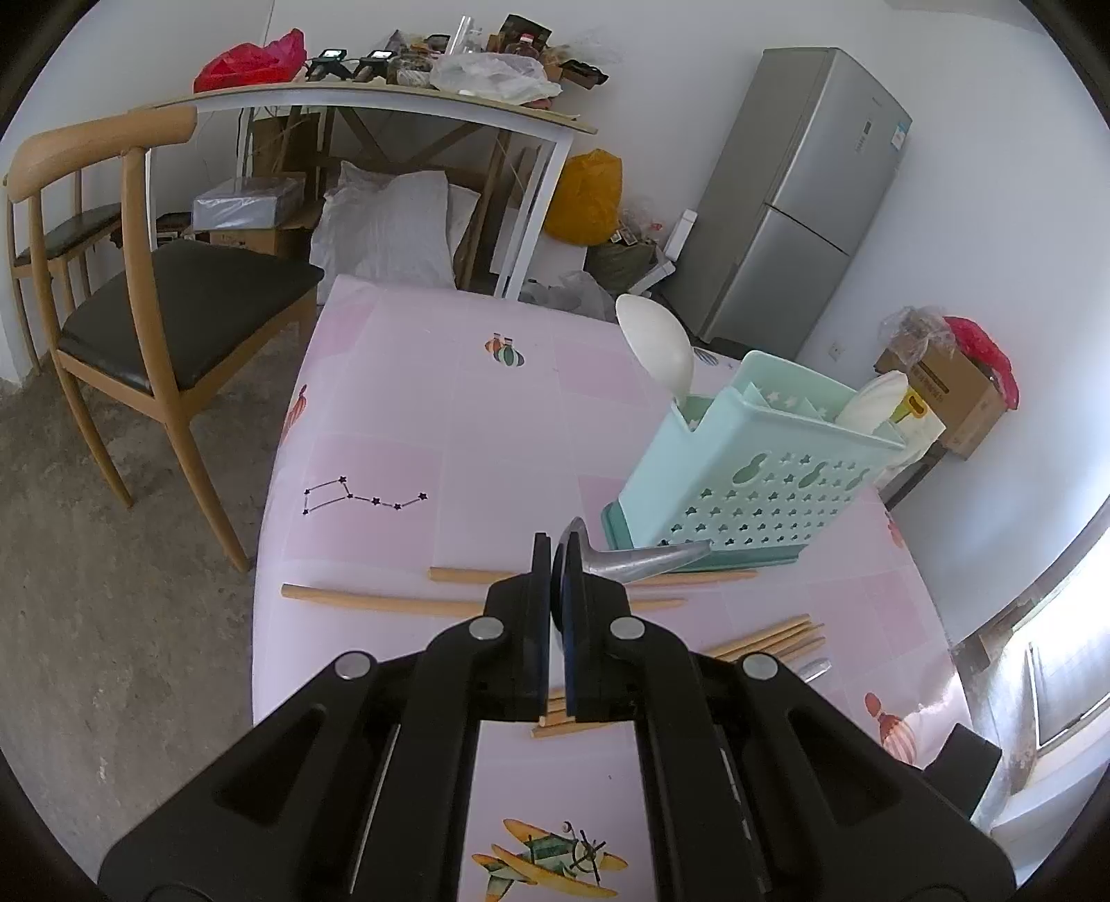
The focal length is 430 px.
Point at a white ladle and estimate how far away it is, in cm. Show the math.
Location: (657, 339)
Edge pixels: (623, 294), (691, 385)
Size in pixels = sqrt((691 - 623)^2 + (385 - 294)^2) = 114 px
Actual size ≈ 5.9 cm
Depth = focal length * actual size / size in pixels = 430 * 5.9 / 114 = 22.3 cm
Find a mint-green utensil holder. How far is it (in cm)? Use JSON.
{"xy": [753, 467], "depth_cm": 20.6}
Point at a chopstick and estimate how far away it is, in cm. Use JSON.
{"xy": [302, 593], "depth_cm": 18.4}
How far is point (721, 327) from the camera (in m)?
1.808
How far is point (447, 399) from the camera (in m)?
0.330
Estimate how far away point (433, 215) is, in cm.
124.3
